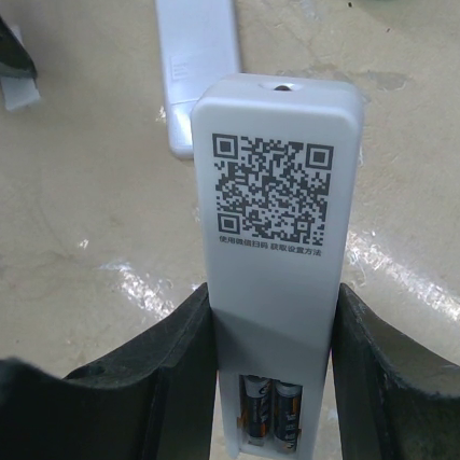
In the real world, how wide is the white remote control @ column 277, row 140, in millimeters? Roughly is fine. Number only. 34
Tell me the distance from the viewpoint to the white remote control @ column 277, row 140. Measure in millimeters. Roughly is fine. Number only. 85
